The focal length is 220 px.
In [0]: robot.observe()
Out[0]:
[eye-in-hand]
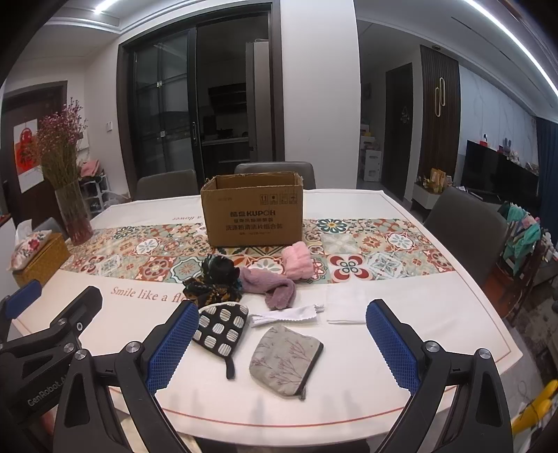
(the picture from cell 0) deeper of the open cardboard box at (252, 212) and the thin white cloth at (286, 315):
The open cardboard box.
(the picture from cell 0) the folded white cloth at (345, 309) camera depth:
351 mm.
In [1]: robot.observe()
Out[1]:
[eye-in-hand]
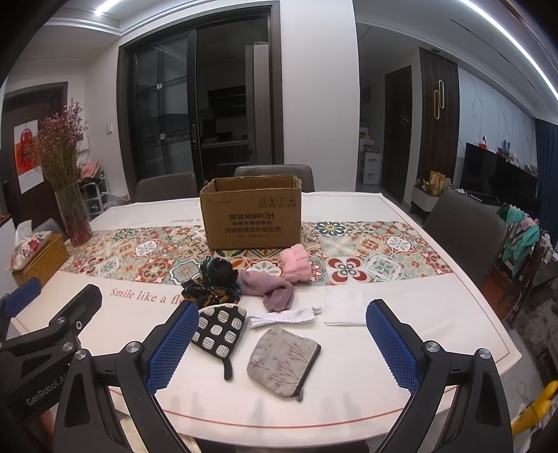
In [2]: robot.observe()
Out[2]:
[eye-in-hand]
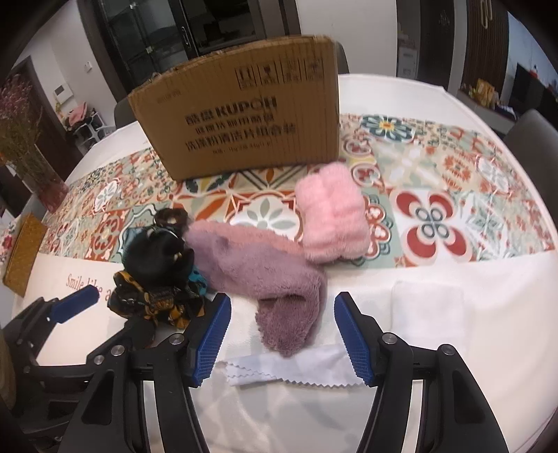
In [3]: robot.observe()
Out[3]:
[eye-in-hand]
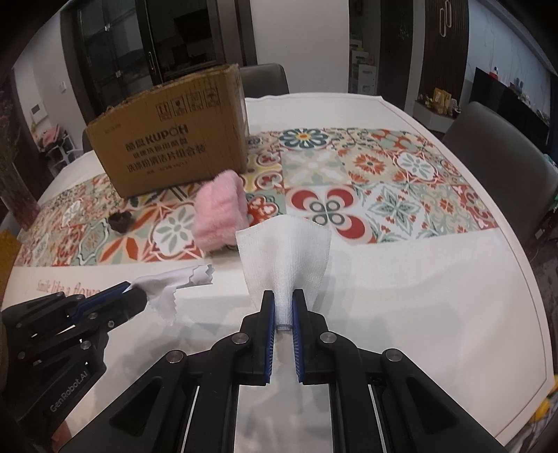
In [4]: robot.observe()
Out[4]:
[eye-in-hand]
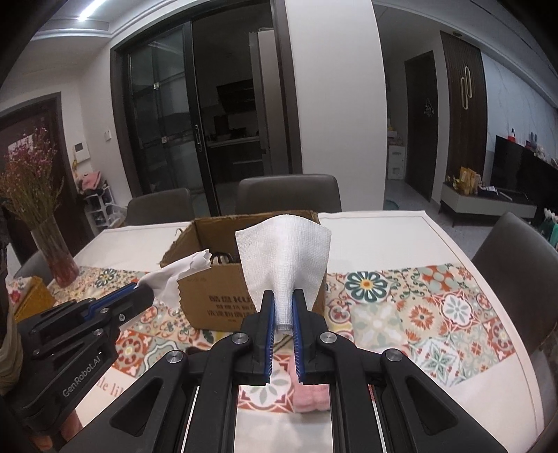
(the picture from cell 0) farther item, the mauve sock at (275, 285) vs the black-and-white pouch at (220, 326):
The mauve sock.
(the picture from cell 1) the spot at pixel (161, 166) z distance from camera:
1750 mm.
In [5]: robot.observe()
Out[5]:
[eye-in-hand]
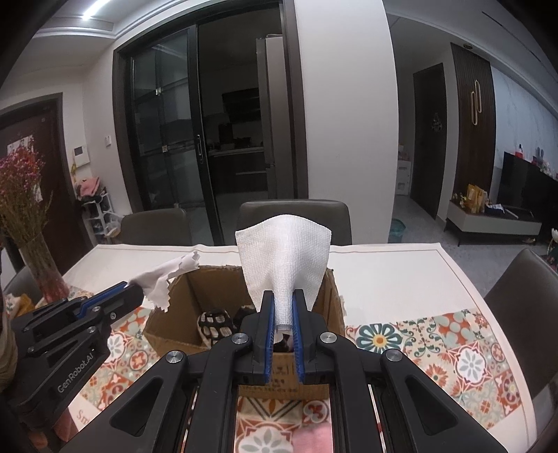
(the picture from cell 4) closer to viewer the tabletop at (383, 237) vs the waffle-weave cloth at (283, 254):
The waffle-weave cloth.
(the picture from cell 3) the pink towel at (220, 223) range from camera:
188 mm.
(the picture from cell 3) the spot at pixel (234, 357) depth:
67 mm.
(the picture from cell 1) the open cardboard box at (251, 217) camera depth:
490 mm.
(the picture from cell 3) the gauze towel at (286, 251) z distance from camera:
127 mm.
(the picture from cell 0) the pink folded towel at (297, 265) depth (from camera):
402 mm.
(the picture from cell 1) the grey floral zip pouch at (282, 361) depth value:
262 mm.
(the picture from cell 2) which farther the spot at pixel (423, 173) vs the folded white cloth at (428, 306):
The spot at pixel (423, 173).
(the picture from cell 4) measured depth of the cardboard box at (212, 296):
292 mm.
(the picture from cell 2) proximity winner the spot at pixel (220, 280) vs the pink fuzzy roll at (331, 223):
The pink fuzzy roll at (331, 223).
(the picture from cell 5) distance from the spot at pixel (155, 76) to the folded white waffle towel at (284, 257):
1943 mm.
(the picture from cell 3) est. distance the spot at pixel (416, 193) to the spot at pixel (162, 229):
349 mm.
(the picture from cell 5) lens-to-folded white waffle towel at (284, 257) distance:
127 mm.
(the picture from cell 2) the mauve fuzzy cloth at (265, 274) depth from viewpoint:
156 mm.
